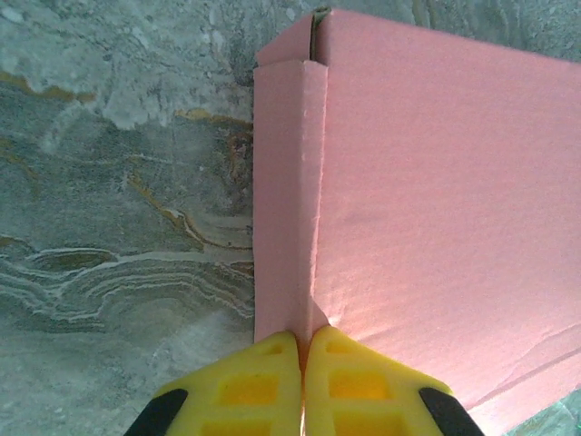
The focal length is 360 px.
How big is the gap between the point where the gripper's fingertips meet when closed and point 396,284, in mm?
34

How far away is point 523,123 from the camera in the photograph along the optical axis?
113mm

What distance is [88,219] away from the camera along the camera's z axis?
8.0 cm

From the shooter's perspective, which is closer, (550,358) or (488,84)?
(488,84)

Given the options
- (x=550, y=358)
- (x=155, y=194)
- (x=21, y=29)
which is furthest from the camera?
(x=550, y=358)

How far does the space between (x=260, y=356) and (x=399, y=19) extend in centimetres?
10.3

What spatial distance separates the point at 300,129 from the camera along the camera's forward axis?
7.5cm

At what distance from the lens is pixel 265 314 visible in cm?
10.2

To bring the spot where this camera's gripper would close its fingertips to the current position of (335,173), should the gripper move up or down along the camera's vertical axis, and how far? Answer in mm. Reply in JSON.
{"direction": "up", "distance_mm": 45}

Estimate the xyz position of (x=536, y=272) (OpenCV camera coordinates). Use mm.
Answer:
(101, 23, 148)

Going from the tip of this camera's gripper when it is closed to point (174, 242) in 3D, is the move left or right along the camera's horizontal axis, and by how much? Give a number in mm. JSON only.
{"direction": "left", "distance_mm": 32}

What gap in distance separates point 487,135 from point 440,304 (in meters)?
0.06

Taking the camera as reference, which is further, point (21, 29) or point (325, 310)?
point (325, 310)

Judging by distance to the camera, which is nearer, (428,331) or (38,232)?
(38,232)

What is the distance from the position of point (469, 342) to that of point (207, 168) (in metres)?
0.12

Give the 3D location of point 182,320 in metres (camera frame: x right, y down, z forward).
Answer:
(-0.031, 0.028, 0.099)

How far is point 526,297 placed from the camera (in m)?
0.15

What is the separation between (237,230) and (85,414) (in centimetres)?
6.2

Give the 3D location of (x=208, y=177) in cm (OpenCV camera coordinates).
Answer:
(-2.2, -1.1, 9.2)

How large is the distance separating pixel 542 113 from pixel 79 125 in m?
0.14

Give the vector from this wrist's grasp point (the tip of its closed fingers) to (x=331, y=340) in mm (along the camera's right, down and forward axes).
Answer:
(7, -7, -10)

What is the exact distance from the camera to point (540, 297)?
0.516 ft

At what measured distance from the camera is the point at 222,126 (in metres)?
0.09

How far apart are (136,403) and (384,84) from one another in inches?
4.19

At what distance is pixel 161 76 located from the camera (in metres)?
0.08

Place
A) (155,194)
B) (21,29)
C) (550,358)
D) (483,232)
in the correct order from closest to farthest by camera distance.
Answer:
(21,29) < (155,194) < (483,232) < (550,358)

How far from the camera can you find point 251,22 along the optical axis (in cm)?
8.6
